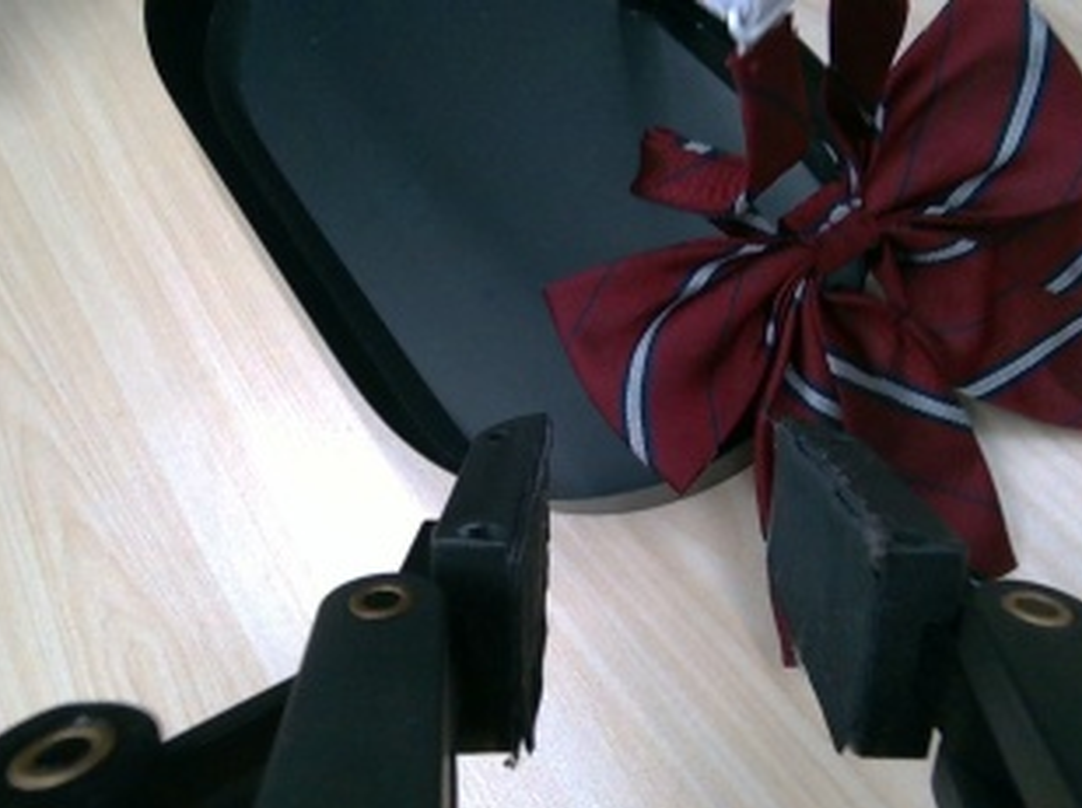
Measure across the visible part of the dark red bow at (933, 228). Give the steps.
True size ≈ 10.5 cm
Edges: (756, 437), (1073, 64)
Size in the image = sqrt((1073 - 756)^2 + (437 - 64)^2) = 490 px
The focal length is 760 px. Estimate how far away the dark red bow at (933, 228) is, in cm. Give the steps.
Distance = focal length * true size / size in the image = 760 * 10.5 / 490 = 16.3 cm
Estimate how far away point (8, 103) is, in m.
0.31
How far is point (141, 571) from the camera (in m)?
0.24
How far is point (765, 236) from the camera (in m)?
0.17
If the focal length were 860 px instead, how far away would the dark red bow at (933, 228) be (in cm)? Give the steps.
Distance = focal length * true size / size in the image = 860 * 10.5 / 490 = 18.4 cm
